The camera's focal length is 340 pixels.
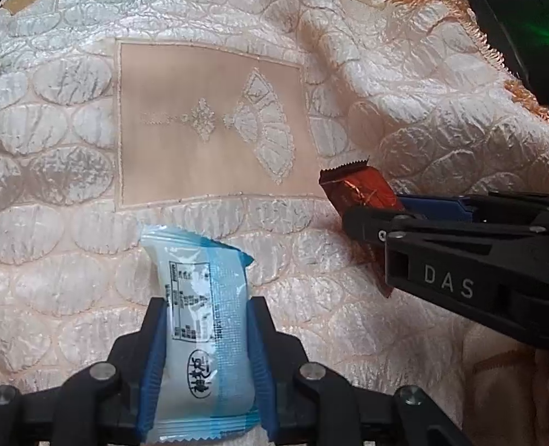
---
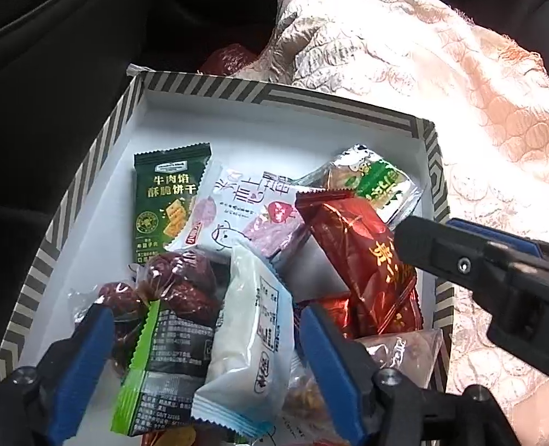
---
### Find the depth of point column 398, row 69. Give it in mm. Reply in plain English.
The depth is 307 millimetres.

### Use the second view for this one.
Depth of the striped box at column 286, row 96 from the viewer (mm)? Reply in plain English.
Its depth is about 225 millimetres.

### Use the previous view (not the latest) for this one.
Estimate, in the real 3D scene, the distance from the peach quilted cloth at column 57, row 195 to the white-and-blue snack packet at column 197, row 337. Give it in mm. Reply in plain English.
Straight line: 99 millimetres.

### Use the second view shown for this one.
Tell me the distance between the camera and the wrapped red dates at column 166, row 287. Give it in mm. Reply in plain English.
144 millimetres from the camera.

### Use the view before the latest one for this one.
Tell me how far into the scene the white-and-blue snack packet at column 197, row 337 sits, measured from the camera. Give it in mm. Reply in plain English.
That's 108 millimetres.

